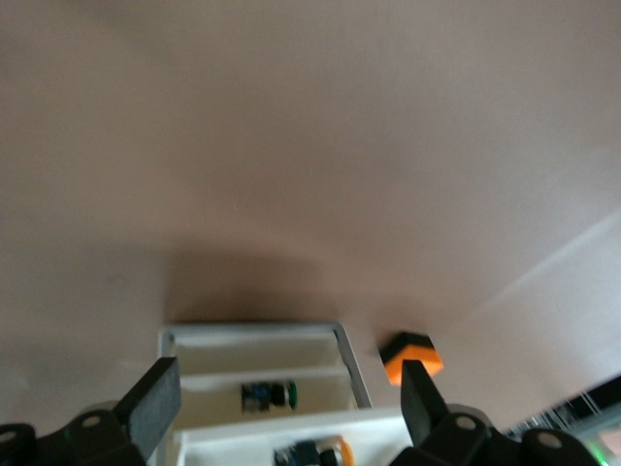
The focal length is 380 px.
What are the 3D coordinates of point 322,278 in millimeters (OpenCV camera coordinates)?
(13, 60, 548)

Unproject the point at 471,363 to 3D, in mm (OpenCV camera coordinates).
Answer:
(359, 288, 852)

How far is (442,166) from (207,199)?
280 millimetres

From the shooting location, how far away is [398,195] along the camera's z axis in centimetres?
47.1

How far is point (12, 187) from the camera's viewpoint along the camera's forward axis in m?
0.363

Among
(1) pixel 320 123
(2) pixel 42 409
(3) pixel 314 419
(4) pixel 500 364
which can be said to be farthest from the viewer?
(4) pixel 500 364

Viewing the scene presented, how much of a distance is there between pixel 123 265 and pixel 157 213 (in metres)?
0.094

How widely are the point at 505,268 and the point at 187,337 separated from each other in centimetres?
51.5

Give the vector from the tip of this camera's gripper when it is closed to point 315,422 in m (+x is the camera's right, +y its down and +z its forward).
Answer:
(0.012, 0.111, 0.186)

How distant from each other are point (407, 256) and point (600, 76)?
30.7 centimetres

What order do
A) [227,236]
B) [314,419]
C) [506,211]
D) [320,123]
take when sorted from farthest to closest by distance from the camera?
[506,211] > [227,236] > [320,123] > [314,419]

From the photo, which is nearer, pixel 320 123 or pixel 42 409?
pixel 320 123

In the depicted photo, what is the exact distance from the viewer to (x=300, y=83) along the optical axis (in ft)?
1.153

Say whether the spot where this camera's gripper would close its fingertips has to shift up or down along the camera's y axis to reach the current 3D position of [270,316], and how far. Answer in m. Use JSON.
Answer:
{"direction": "down", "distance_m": 0.060}

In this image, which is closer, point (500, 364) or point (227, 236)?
point (227, 236)

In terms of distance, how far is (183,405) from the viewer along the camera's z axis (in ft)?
1.637

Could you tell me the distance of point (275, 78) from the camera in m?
0.344

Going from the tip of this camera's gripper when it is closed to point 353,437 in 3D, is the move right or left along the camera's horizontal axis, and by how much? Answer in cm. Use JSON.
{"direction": "right", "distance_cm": 5.2}

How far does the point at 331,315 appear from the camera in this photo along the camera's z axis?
613 millimetres

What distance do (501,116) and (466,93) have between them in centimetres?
6.0

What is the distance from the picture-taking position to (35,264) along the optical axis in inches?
16.87

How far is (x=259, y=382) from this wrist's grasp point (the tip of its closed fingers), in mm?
402

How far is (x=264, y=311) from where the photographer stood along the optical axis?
572 mm

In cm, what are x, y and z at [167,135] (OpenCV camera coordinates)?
(-14.0, -9.8, 35.9)

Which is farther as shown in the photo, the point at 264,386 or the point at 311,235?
the point at 264,386

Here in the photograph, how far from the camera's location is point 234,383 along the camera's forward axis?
51.8 centimetres

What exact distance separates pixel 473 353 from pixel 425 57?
67.7cm
